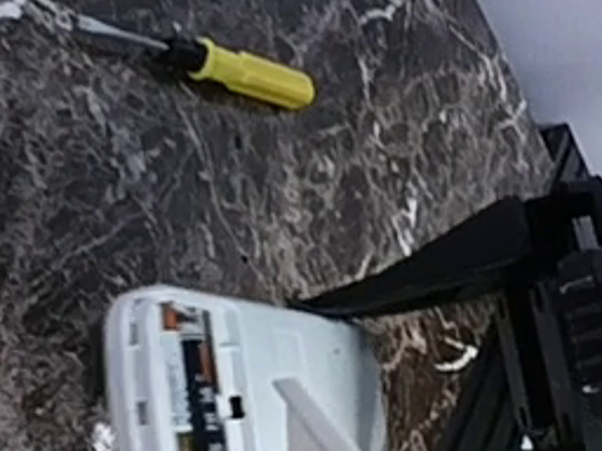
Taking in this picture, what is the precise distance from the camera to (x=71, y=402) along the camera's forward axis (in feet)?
0.940

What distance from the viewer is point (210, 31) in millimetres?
391

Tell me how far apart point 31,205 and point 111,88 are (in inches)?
2.73

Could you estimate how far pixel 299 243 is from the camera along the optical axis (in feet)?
1.349

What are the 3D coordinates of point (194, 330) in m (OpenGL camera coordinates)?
(-0.024, -0.023, -0.176)

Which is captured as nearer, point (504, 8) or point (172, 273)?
point (172, 273)

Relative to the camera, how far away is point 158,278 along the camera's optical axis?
1.096ft

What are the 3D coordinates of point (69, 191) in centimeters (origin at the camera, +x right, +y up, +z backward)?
(-9.0, 1.3, -30.6)

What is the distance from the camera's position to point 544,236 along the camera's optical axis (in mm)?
236

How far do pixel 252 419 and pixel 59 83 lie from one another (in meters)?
0.185

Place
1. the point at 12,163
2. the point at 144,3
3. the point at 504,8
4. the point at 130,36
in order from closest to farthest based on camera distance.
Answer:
the point at 12,163 → the point at 130,36 → the point at 144,3 → the point at 504,8

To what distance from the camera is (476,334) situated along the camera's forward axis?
0.536 meters

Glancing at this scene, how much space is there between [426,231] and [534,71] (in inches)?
12.62

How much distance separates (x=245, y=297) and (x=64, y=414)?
4.48 inches

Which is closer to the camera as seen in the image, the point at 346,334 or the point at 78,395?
the point at 346,334

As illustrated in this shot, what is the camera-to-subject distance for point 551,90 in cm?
75.9

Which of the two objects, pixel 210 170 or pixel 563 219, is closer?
pixel 563 219

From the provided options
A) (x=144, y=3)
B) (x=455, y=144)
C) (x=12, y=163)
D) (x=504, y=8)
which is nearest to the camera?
(x=12, y=163)

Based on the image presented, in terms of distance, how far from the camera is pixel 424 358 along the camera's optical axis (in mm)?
477

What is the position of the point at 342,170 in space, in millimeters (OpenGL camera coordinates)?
(23, 31, -453)

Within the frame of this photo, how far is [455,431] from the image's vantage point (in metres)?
0.491

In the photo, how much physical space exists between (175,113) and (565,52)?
494 millimetres

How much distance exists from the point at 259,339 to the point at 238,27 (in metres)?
0.248
